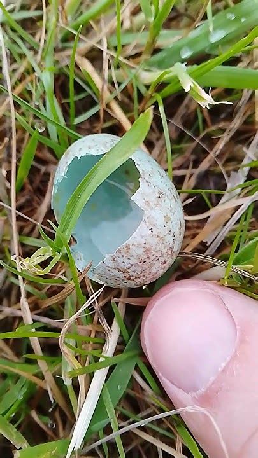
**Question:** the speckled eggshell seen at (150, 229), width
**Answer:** 23 mm.

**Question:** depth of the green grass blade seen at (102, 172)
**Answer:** 136 mm.

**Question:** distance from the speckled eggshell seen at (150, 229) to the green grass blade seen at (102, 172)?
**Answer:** 12 mm.

